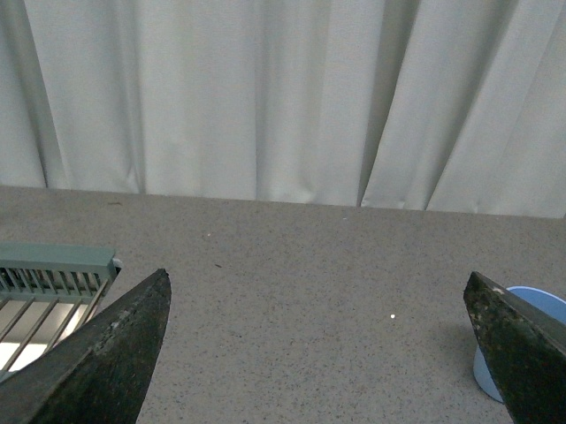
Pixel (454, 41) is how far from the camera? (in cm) Pixel (454, 41) sits about 51.7 centimetres away.
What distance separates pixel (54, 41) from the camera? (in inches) Pixel (54, 41) sits about 20.7 inches away.
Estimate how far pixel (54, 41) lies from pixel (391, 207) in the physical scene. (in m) Somewhere around 0.618 metres.
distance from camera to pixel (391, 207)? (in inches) 26.3 inches or so.
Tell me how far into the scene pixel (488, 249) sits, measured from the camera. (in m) The depth is 0.582 metres.
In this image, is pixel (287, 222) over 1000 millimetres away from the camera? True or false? false
